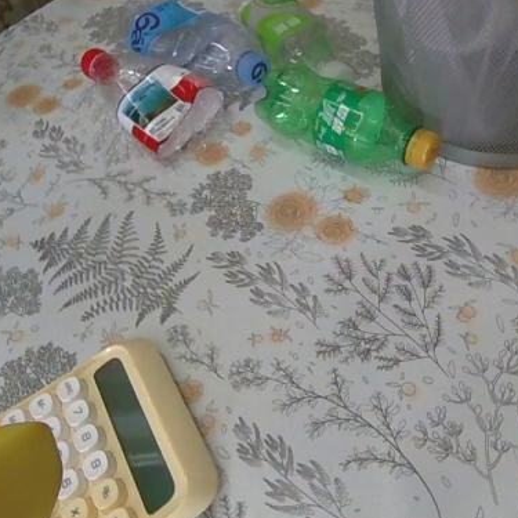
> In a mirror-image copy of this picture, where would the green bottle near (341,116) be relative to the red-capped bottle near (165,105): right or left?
left
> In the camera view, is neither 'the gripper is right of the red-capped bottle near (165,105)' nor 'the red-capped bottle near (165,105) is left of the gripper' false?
yes
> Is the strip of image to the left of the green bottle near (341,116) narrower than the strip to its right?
no
